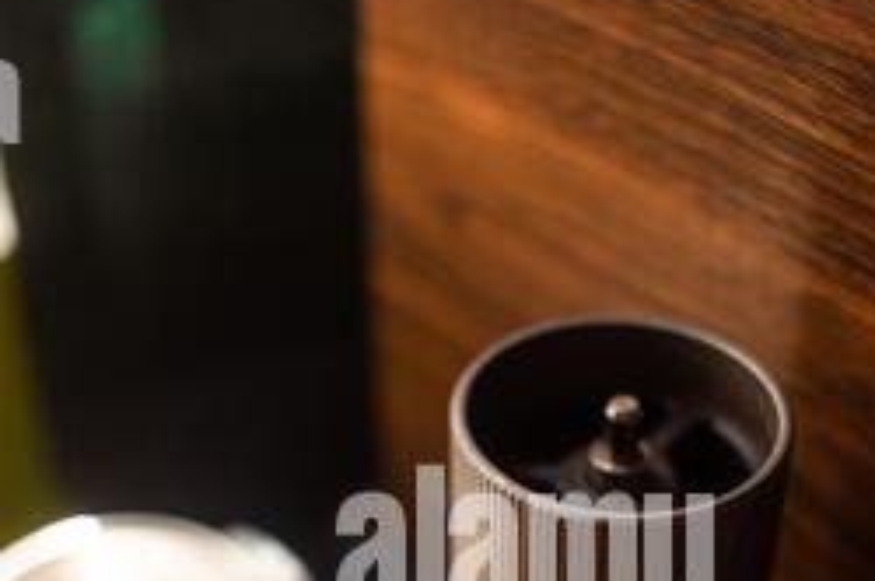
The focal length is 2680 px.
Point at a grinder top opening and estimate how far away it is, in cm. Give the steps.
Pixel: (621, 411)
Endpoints: (453, 404), (789, 421)
Span in the image = √((789 − 453)² + (421 − 404)²) = 336 px
Actual span ≈ 5.3 cm
Depth = focal length × actual span / span in the image = 2680 × 5.3 / 336 = 42.3 cm
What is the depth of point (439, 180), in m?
0.486
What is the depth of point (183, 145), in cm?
55.5
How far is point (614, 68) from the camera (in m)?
0.432
